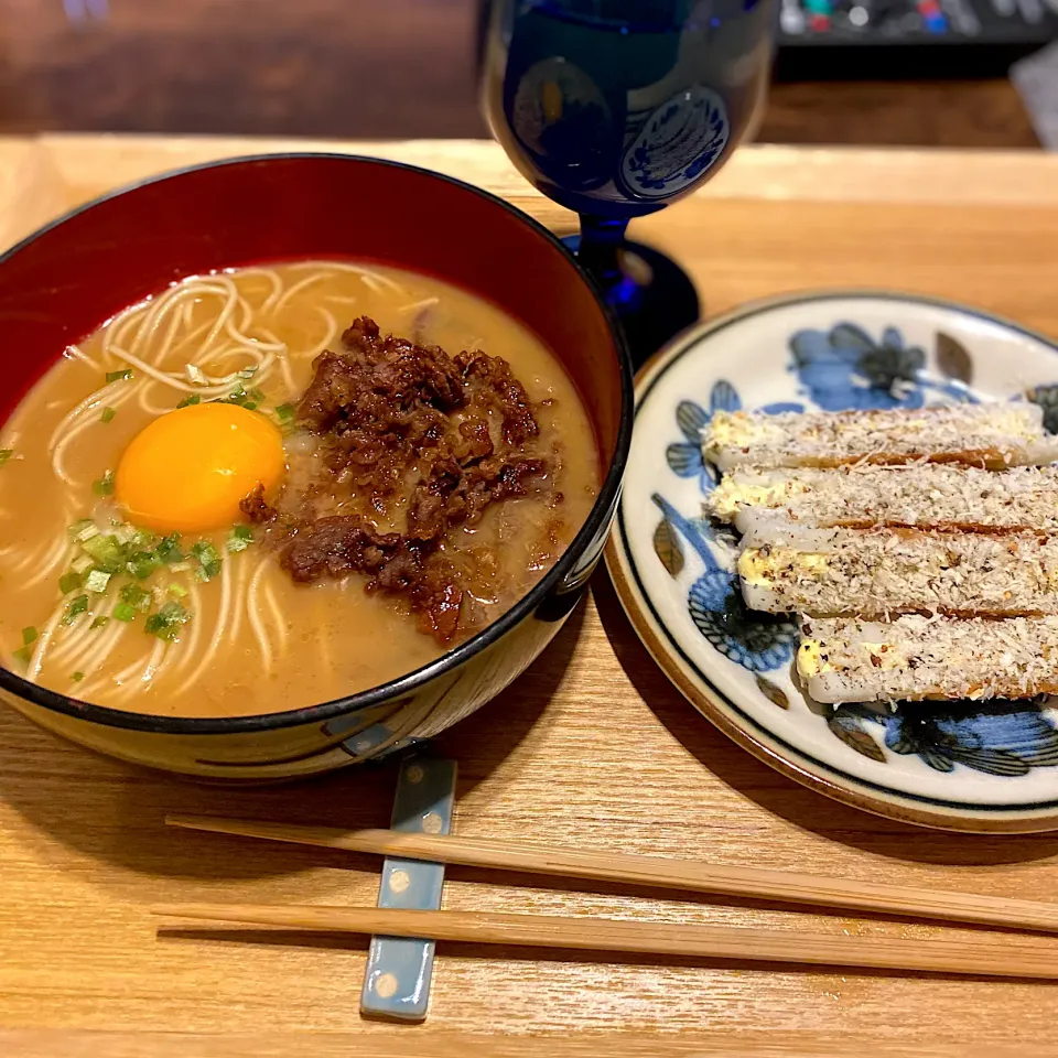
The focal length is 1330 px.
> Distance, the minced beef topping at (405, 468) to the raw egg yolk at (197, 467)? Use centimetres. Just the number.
5.1
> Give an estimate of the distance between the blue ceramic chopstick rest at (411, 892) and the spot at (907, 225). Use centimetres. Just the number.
27.7
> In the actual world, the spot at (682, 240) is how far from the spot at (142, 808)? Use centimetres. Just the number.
24.5
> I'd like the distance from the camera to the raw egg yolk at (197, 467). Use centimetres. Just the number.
32.7
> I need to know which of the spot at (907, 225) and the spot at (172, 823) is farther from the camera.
spot at (907, 225)
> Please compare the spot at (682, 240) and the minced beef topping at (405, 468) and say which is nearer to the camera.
minced beef topping at (405, 468)
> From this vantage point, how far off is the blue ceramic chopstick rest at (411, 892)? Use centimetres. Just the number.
29.1
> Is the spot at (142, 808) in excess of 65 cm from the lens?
No
